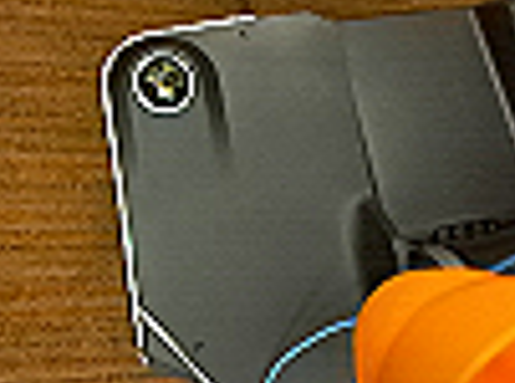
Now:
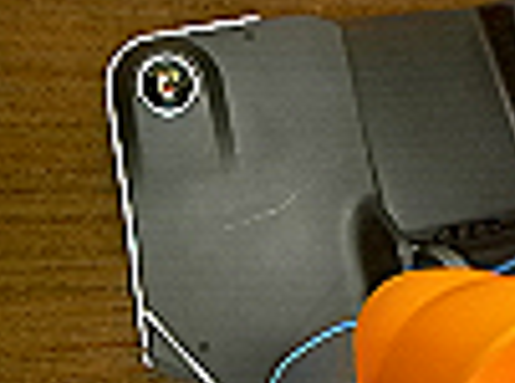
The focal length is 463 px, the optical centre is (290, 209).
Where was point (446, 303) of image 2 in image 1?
on the gripper
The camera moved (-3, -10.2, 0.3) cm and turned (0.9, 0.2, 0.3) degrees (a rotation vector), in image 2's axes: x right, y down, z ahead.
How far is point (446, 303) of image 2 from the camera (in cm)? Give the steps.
In image 1: it moves with the camera, so can't triangulate
Estimated depth ≈ 12.9 cm
